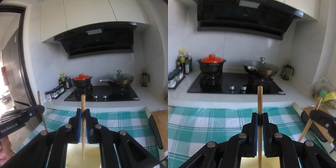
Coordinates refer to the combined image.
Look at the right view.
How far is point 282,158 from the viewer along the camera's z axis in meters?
0.053

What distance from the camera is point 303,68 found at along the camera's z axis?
909 mm

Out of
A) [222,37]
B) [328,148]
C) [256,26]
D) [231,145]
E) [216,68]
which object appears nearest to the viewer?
[231,145]

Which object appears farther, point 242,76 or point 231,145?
point 242,76

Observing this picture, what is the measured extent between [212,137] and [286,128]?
0.403m

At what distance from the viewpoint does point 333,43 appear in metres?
0.653

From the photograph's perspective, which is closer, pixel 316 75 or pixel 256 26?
pixel 316 75

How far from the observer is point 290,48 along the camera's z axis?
1124 millimetres

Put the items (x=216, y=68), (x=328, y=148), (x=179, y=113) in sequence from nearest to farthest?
(x=328, y=148)
(x=179, y=113)
(x=216, y=68)

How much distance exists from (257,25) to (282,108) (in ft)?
2.510

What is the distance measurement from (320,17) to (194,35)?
1.249 m

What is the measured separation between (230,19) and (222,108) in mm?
746

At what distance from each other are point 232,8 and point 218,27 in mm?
226

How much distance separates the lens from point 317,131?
43.2 cm

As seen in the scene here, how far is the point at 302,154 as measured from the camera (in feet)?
0.180

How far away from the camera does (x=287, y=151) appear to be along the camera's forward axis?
0.187 feet

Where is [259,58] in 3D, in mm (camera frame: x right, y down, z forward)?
(77, -286, 1111)

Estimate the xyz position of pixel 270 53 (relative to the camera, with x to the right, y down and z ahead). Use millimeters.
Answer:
(212, -353, 1109)

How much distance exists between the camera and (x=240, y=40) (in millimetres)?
986

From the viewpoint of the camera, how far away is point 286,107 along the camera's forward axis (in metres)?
0.702

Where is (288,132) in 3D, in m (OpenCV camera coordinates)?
(0.204, 0.270, 0.483)

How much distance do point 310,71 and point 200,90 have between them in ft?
3.070

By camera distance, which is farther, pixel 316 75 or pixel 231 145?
pixel 316 75
